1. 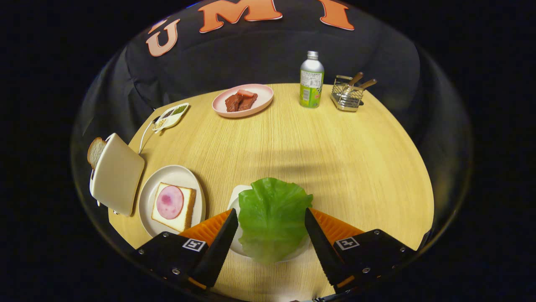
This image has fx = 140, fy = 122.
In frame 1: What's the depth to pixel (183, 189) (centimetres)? I'd estimate 22.1 centimetres.
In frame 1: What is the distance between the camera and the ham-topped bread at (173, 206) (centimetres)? Looks like 19.6 centimetres.
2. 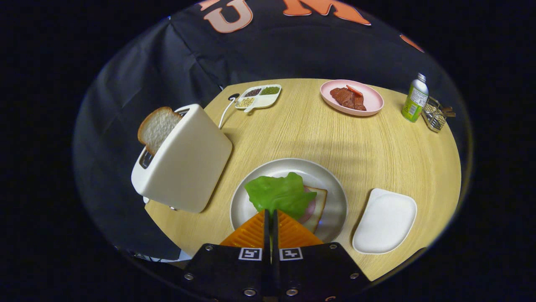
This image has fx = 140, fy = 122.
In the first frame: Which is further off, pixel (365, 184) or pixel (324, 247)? Pixel (365, 184) lies farther out.
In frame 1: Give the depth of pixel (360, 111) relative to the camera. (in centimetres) 35.1 centimetres from the camera.
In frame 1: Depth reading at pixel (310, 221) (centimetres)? About 12.5 centimetres from the camera.
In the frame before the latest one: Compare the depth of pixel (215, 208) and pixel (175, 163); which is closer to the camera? Pixel (215, 208) is closer to the camera.
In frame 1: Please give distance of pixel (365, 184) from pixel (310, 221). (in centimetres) Around 17.3 centimetres.
